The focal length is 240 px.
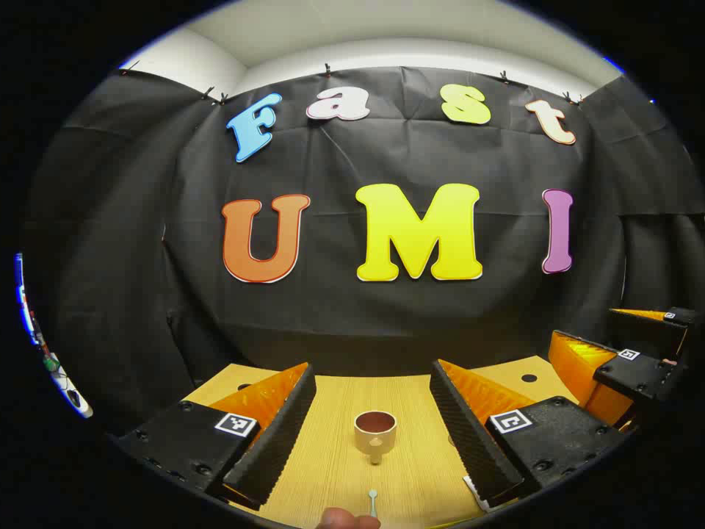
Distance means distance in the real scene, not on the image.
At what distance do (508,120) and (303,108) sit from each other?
735 millimetres

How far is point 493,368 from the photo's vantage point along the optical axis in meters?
0.542

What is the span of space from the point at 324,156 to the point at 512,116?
0.711 metres

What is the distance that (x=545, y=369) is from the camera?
1.509 ft

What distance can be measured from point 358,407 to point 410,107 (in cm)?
101.0

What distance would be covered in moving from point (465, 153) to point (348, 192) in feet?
1.275

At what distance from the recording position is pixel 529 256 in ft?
1.750

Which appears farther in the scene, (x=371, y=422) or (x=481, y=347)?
(x=481, y=347)

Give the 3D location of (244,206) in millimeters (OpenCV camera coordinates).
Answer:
(-333, -202, 645)

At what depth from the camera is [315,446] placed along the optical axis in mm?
314

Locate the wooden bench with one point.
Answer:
(414, 469)

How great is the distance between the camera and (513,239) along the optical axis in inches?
21.82

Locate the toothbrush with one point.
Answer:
(372,496)

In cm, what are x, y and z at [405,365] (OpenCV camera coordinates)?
(14.1, 32.0, 58.7)

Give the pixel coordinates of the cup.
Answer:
[376, 433]

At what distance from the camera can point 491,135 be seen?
0.577 m

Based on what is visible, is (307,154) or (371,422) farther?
(307,154)

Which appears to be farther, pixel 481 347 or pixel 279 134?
pixel 279 134

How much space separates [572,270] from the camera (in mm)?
492

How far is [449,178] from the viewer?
0.580 meters
